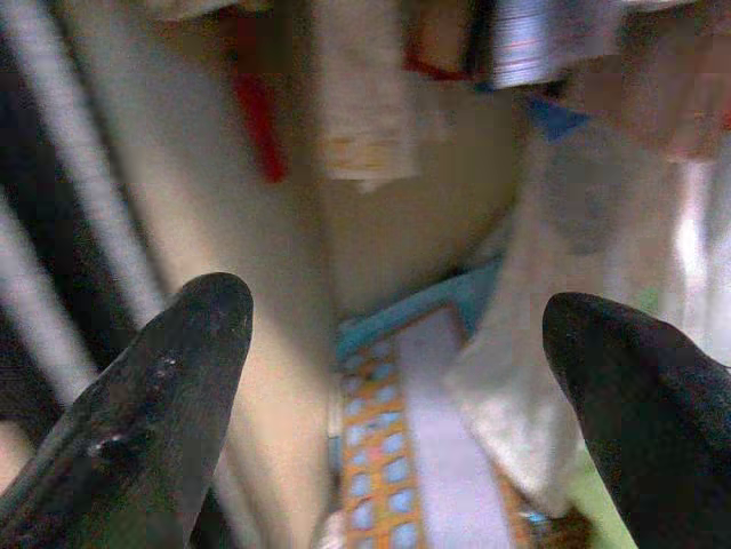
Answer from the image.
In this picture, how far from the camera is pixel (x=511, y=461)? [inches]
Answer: 18.9
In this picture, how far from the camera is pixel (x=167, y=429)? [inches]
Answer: 2.4
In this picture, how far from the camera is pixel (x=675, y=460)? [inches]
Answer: 2.4
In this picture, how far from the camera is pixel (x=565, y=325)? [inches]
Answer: 3.7
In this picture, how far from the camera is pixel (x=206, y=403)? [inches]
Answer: 2.9
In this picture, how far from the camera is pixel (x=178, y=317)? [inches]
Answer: 3.0
